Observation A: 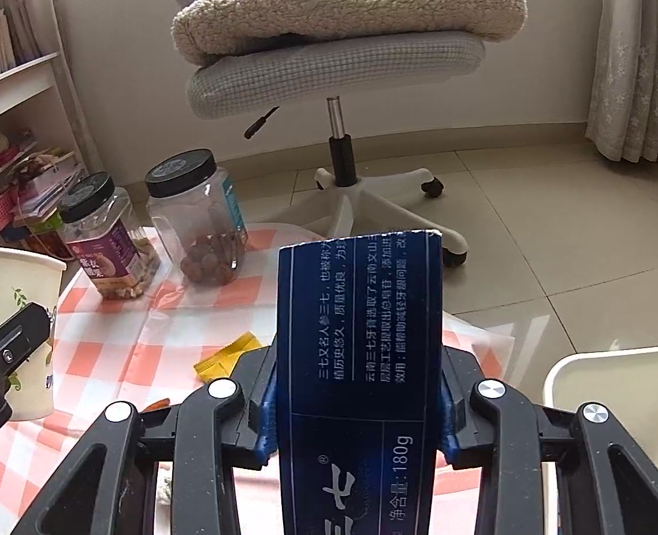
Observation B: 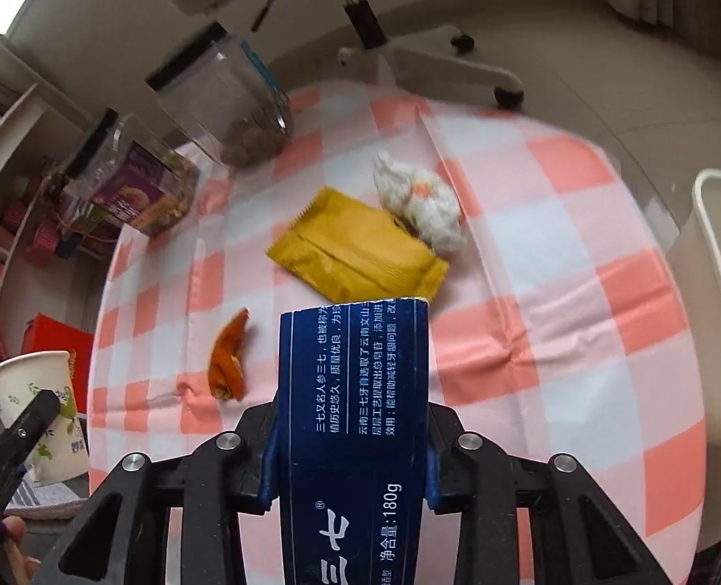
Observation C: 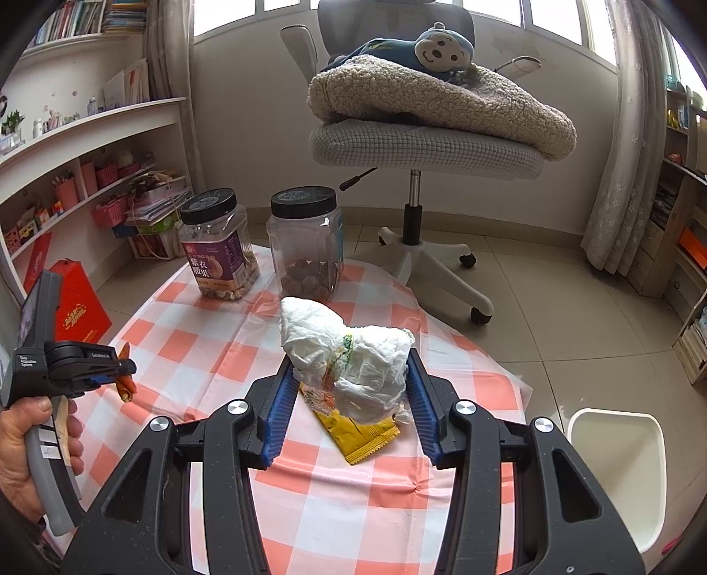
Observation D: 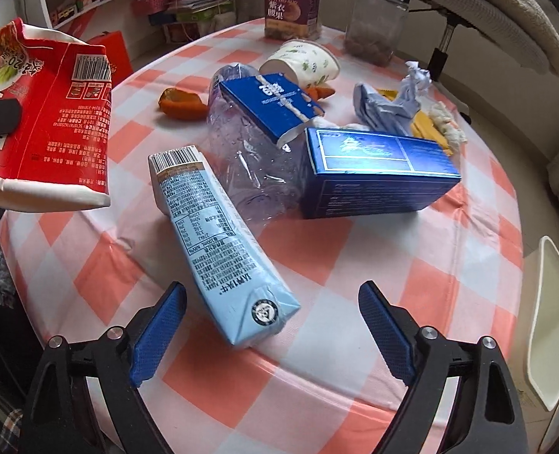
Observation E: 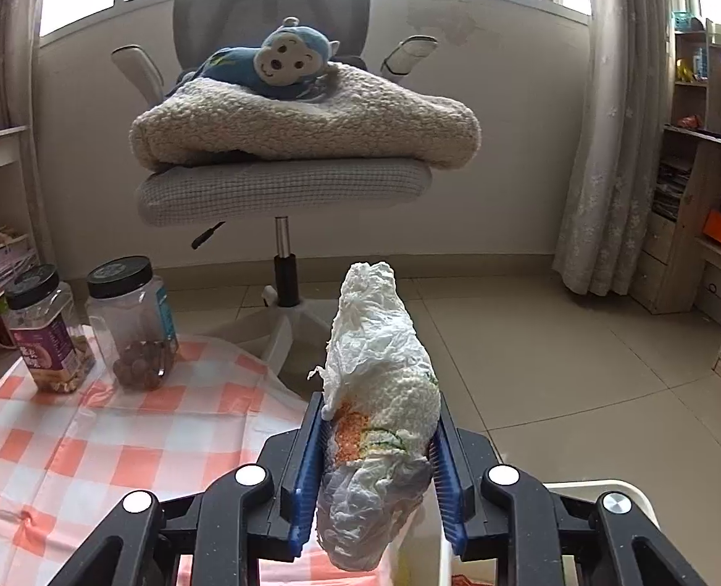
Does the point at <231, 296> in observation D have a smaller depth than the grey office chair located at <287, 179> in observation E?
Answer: Yes.
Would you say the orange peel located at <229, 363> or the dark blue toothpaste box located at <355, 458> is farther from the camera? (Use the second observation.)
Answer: The orange peel.
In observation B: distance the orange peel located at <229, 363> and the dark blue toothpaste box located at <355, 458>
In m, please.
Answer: 0.164 m.
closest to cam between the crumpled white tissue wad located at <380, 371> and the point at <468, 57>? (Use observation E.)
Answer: The crumpled white tissue wad located at <380, 371>.
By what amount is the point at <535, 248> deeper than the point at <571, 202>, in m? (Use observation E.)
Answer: 0.227 m.
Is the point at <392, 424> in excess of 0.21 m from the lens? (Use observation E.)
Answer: No.
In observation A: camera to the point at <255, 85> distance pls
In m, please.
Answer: 0.402 m.
